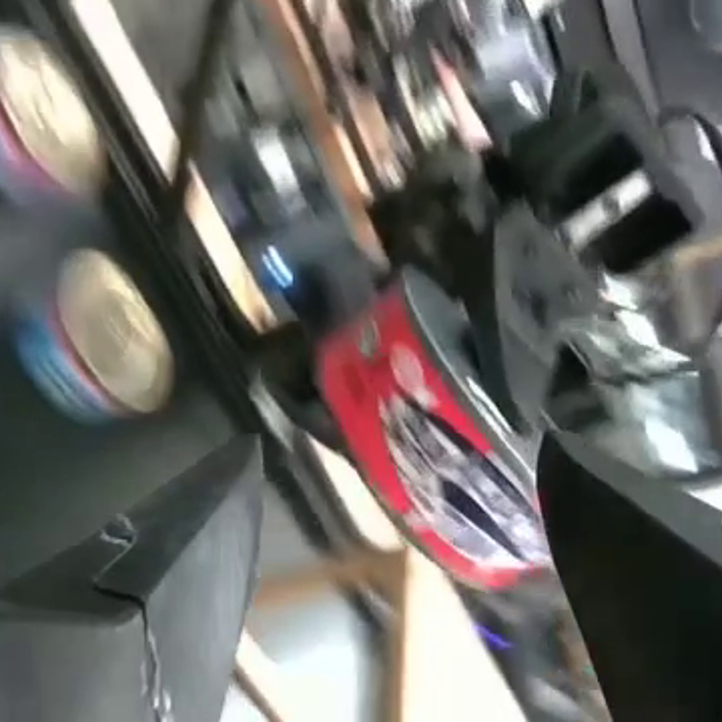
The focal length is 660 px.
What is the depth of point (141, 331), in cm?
42.2
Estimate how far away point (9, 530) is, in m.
0.33
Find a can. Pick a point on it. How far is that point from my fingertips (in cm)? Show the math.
Where the fingertips would meet: pixel (418, 467), depth ~ 10.9 cm
Can: pixel (97, 353), depth ~ 38.0 cm
Forward = object depth - fingertip depth = 38.0 - 10.9 = 27.1 cm
Right of the fingertips ~ -16.1 cm
Down from the fingertips ~ -2.0 cm
Distance = sqrt(forward**2 + right**2 + down**2) = sqrt(27.1**2 + (-16.1)**2 + (-2.0)**2) = 31.6 cm
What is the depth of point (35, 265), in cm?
41.3
